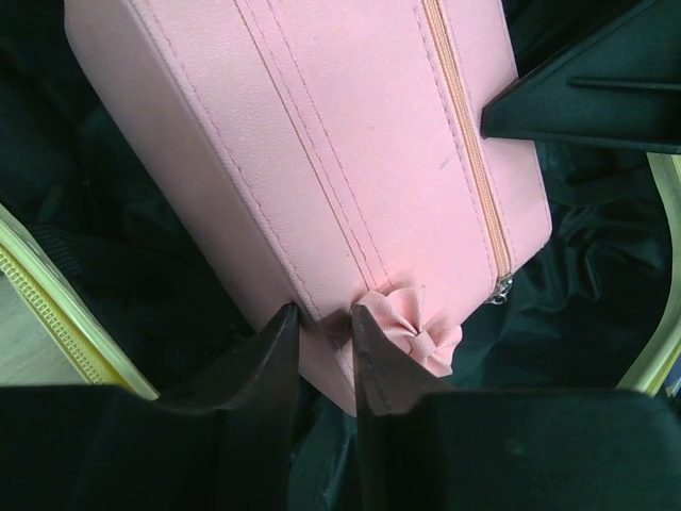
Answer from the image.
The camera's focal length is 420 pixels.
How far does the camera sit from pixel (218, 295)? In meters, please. 0.249m.
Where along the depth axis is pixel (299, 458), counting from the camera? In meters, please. 0.266m.
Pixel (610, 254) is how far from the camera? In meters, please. 0.400m.
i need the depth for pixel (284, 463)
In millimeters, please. 91mm.
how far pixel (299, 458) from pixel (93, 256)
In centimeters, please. 17.6cm.
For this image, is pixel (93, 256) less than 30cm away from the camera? Yes.
